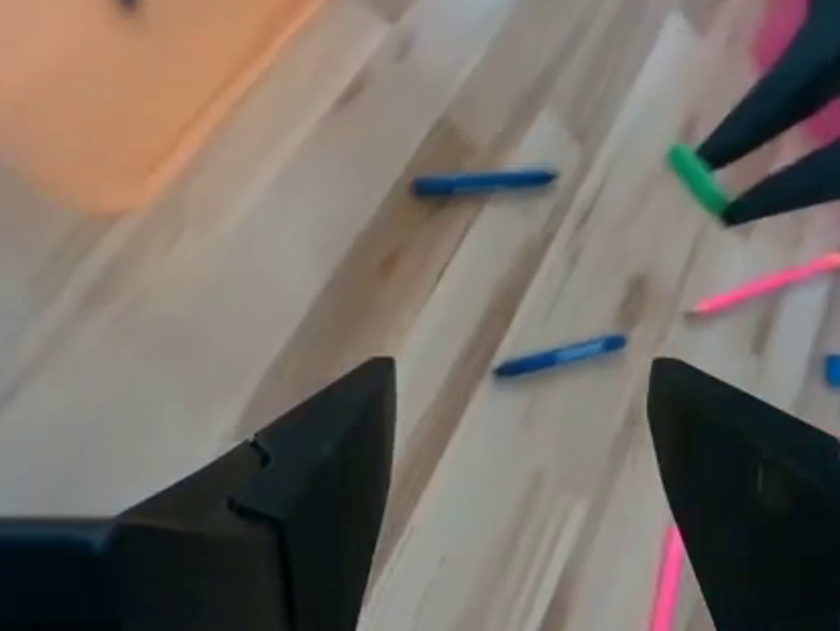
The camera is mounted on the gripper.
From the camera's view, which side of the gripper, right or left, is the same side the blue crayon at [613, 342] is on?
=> Right
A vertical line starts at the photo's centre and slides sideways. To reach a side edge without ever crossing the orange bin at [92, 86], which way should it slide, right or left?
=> Right
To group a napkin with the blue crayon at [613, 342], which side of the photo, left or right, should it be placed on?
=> Right
